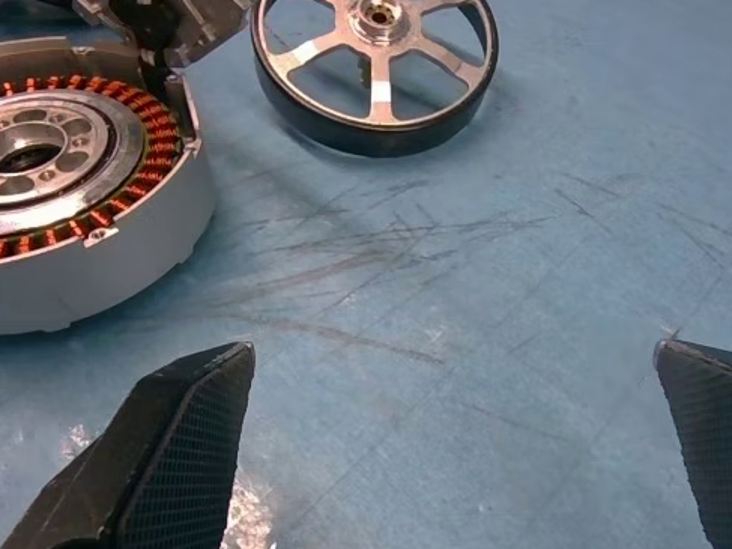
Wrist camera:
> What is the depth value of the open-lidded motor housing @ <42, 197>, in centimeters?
15.0 cm.
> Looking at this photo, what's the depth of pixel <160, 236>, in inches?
5.9 in.
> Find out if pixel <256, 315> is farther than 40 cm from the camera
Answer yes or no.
No.
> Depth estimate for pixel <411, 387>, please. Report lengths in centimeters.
15.1 cm.
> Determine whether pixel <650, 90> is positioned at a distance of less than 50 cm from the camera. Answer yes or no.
Yes.
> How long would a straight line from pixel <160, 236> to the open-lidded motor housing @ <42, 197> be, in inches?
1.2 in.
